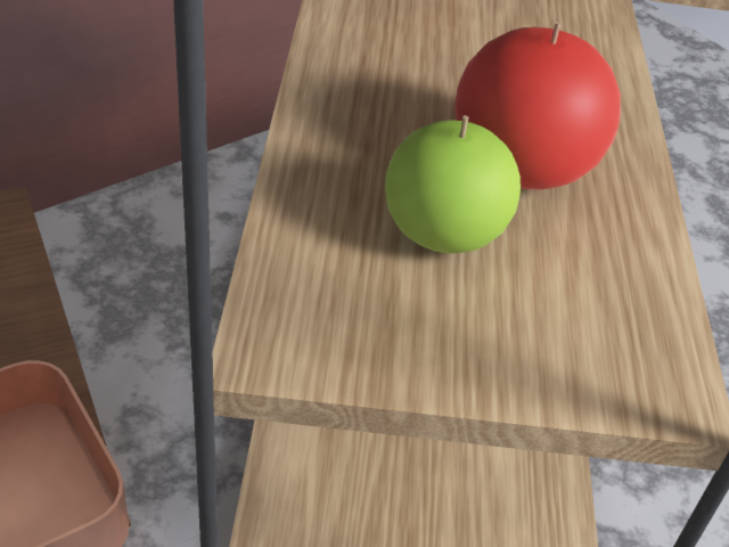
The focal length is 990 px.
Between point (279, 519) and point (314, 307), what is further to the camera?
point (279, 519)

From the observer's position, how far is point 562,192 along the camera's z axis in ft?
1.655

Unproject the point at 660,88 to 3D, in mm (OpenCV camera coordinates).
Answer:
(300, -188, 998)

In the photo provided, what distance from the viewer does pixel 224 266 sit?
29.76 inches

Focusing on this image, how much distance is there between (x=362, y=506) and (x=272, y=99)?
88.0 cm

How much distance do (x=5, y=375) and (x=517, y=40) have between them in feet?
1.217

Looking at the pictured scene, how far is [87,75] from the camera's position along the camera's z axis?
1.168 metres

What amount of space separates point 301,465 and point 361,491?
0.041 metres

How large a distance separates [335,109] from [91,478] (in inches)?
10.59

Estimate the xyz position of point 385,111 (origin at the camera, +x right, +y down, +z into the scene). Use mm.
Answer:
(12, -89, 542)

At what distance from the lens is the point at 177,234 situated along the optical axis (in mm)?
777

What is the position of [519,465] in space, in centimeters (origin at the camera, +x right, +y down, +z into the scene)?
(9.8, 12.2, 62.6)

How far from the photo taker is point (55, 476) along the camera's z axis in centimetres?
60.7

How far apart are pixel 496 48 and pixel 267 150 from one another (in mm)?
126

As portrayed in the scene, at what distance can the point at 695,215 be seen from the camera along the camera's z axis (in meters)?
0.852

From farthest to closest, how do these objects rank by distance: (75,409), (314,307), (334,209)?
(75,409)
(334,209)
(314,307)

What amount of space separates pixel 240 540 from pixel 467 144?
27.8 cm

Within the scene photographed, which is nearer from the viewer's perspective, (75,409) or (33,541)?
(33,541)

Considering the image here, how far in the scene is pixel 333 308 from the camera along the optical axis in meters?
0.431

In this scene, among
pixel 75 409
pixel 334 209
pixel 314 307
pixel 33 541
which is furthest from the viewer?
pixel 75 409

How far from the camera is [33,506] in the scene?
591 mm

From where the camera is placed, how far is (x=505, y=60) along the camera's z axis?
460mm
